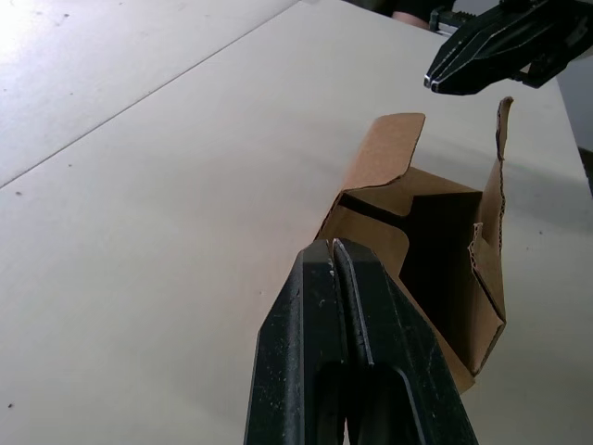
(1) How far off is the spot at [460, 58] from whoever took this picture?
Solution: In camera coordinates, the spot at [460, 58] has a depth of 6.5 in.
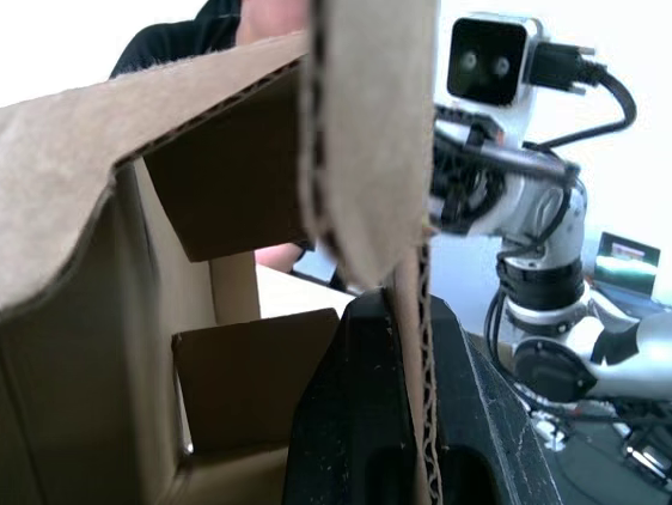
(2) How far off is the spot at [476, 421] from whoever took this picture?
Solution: In camera coordinates, the spot at [476, 421] has a depth of 2.4 in.
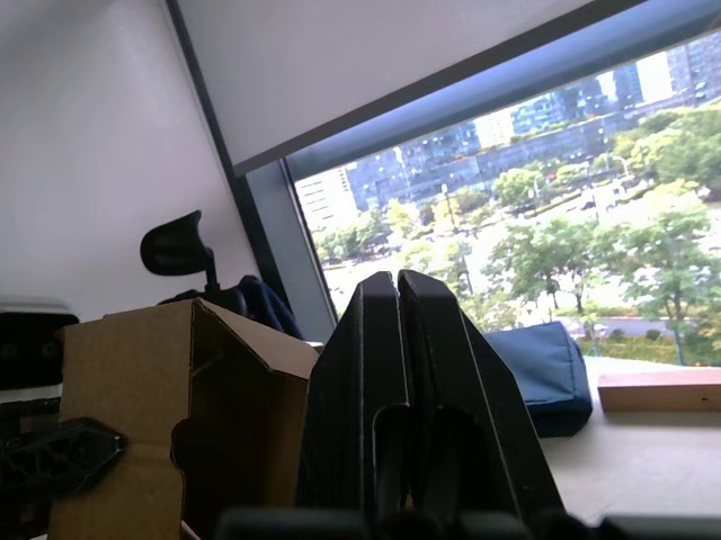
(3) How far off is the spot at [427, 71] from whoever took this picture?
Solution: In camera coordinates, the spot at [427, 71] has a depth of 31.8 in.
